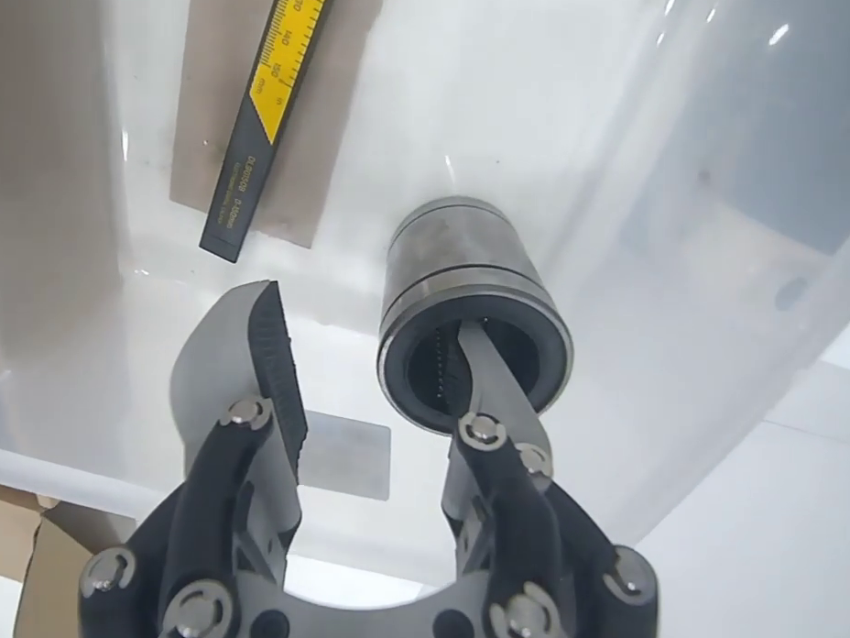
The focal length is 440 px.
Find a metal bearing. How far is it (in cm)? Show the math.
Location: (463, 259)
Opposite edges: (378, 330), (548, 293)
Apparent size = √((548 - 378)² + (330 - 293)²) = 174 px
Physical size ≈ 4.4 cm
Distance from the camera = focal length × physical size / apparent size = 440 × 4.4 / 174 = 11.1 cm
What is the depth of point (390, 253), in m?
0.159
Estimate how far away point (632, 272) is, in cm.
16.7
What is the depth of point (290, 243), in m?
0.177
